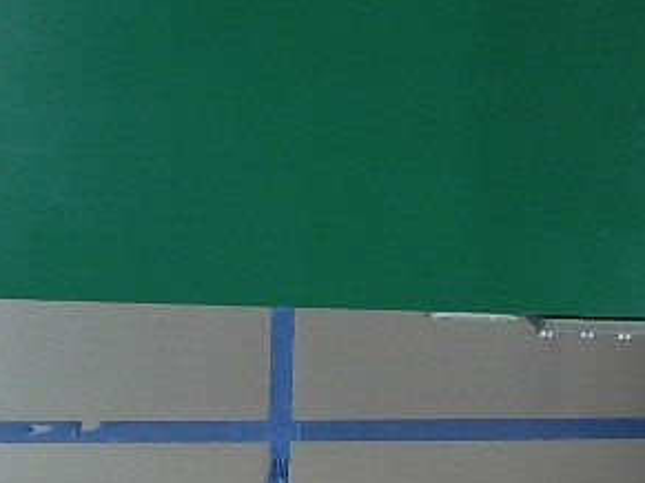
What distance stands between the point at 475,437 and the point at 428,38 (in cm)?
19.3

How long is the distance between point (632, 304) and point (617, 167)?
5.0cm

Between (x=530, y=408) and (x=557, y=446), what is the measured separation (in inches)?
0.87

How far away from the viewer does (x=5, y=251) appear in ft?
1.164

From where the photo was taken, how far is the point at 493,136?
1.213 feet

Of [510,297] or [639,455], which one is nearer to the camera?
[510,297]

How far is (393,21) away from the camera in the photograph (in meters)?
0.357

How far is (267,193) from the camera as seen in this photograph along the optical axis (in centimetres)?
36.3

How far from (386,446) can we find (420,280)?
118 mm

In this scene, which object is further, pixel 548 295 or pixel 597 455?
pixel 597 455

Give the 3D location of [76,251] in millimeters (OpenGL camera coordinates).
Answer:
(-87, -4, -358)

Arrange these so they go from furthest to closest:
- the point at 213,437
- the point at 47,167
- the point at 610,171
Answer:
1. the point at 213,437
2. the point at 610,171
3. the point at 47,167

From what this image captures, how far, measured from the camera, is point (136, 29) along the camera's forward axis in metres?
0.347

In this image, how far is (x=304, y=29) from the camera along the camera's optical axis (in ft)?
1.161

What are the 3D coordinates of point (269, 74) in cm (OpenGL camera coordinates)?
(-1.8, 5.8, -35.6)

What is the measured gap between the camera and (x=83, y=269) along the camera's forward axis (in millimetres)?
359

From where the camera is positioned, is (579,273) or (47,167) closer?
(47,167)

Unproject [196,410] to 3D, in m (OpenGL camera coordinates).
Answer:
(-0.055, -0.075, -0.450)

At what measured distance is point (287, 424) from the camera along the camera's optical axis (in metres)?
0.456

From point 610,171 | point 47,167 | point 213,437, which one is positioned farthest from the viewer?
point 213,437

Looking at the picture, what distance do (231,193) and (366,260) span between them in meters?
0.054

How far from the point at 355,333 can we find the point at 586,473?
124mm

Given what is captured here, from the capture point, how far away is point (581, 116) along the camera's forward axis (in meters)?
0.372
